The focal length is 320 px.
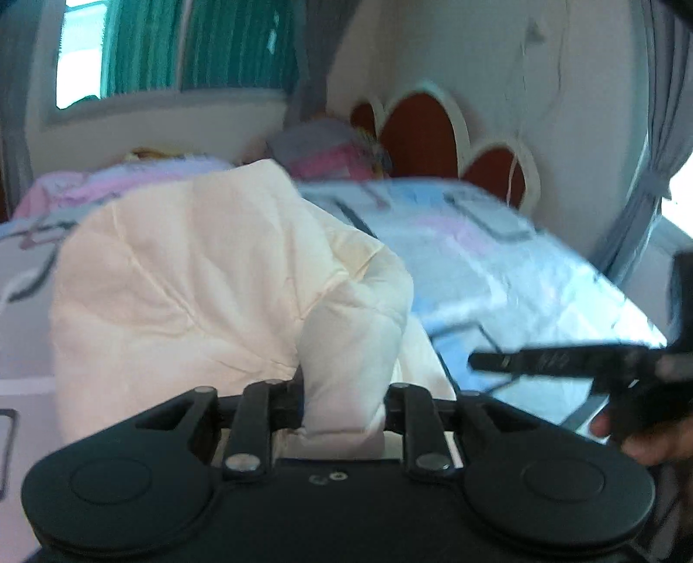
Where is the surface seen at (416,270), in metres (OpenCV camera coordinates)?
(0.116, -0.042, 0.513)

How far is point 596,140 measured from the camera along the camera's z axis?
759mm

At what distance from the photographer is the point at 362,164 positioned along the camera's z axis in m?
1.48

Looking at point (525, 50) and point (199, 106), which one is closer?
point (525, 50)

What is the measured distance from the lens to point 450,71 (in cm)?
124.4

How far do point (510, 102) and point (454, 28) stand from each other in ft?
1.83

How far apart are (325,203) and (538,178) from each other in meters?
0.87

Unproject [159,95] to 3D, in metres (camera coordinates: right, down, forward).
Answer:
(-1.049, -1.138, 1.358)

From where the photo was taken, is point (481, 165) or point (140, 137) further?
point (140, 137)

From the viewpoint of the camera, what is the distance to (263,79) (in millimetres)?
1625

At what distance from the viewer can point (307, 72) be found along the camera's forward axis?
1.62 m

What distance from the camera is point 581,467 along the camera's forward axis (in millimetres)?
48

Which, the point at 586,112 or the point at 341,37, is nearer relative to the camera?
the point at 586,112

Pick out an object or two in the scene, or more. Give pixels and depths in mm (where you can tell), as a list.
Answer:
- patterned bed sheet (497, 259): 599 mm
- cream padded garment (195, 282)
- black bar (474, 360)

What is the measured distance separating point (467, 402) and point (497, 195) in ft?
4.19

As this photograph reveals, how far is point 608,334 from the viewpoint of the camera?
1.523ft

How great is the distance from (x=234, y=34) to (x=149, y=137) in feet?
2.60

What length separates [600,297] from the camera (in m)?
0.58
